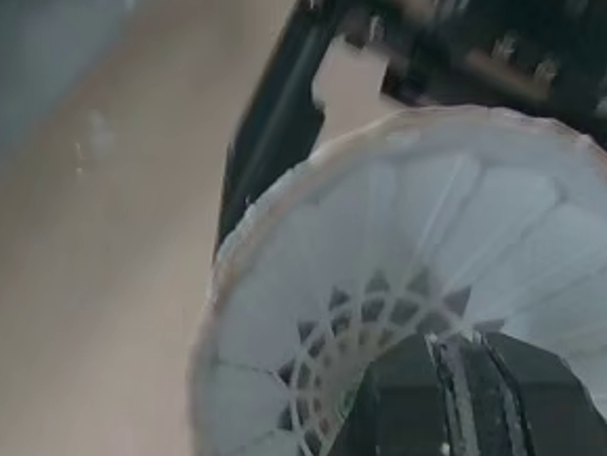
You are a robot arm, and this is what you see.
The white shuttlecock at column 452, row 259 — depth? About 119 millimetres.
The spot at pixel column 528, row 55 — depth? About 156 millimetres.
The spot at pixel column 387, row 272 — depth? About 119 millimetres.
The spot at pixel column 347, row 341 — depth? About 119 millimetres.
